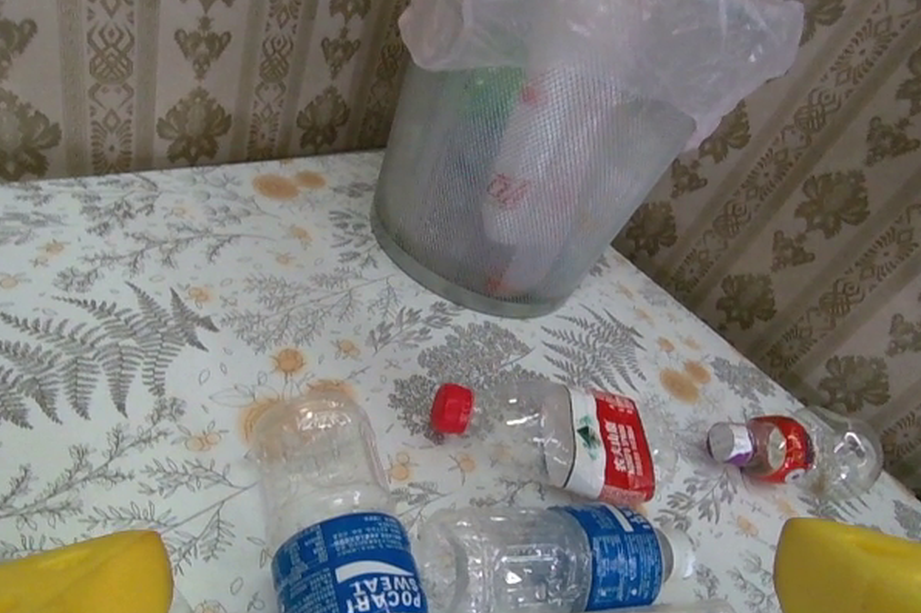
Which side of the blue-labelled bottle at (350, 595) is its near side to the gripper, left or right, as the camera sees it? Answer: right
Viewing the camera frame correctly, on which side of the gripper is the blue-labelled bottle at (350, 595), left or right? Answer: left
